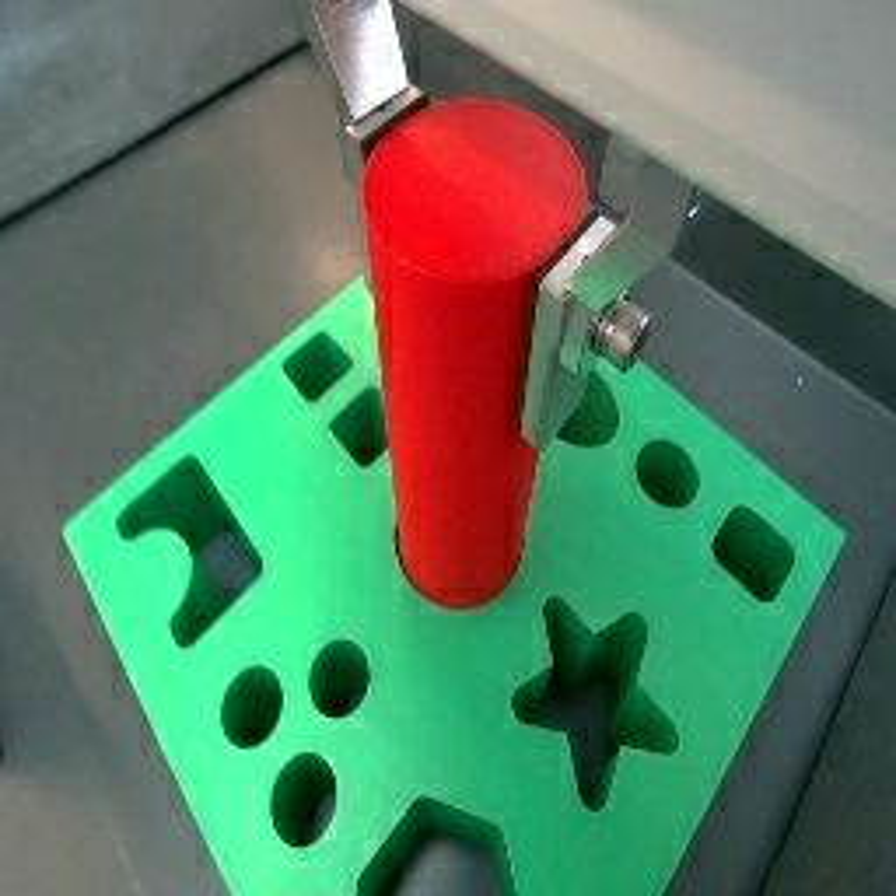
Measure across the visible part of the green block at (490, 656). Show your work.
True span ≈ 25.0 cm
Edges: (129, 469), (723, 776)
Span in pixels = √((723 − 129)² + (776 − 469)²) = 669 px
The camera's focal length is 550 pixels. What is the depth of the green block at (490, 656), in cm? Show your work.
Distance = focal length × true span ÷ span in pixels = 550 × 25.0 ÷ 669 = 20.6 cm
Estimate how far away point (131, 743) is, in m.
0.235
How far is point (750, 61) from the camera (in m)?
0.063
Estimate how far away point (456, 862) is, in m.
0.203
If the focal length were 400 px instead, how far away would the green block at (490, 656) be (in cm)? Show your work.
Distance = focal length × true span ÷ span in pixels = 400 × 25.0 ÷ 669 = 14.9 cm
